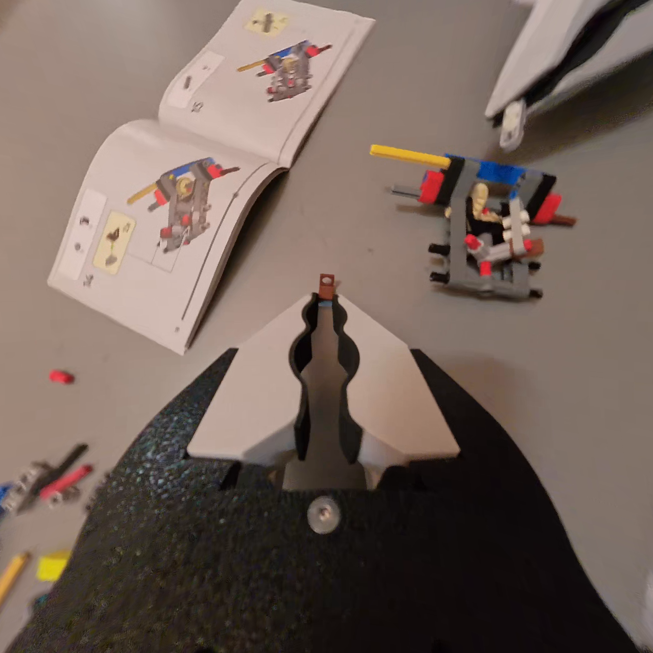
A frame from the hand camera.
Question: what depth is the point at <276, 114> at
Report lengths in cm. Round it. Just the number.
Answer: 18

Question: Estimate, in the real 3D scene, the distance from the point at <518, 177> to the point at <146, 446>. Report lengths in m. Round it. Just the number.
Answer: 0.19

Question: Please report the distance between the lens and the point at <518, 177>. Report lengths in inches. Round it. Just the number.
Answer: 6

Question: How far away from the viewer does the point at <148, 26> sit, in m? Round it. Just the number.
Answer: 0.21

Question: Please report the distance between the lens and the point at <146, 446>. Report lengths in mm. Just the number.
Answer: 65

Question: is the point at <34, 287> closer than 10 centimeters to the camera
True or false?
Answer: false

